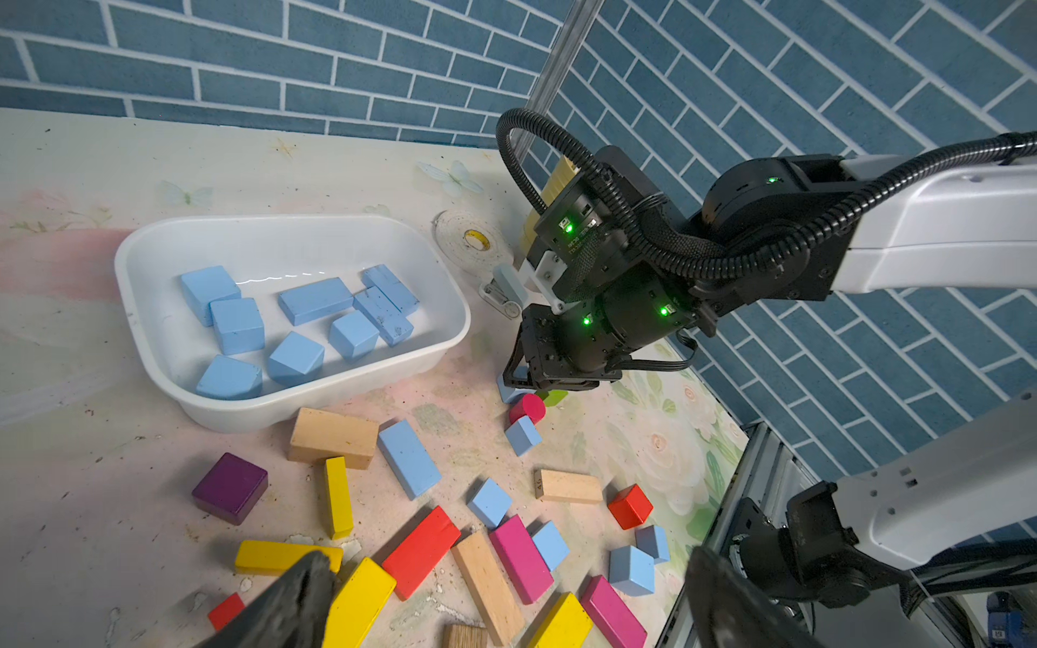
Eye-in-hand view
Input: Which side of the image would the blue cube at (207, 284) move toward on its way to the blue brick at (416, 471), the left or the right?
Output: right
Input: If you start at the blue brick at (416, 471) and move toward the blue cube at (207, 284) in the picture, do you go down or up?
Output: up
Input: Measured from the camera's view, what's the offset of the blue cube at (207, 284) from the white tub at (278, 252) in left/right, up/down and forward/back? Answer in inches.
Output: left: 1.2 inches, then down: 1.3 inches, then back: 1.7 inches
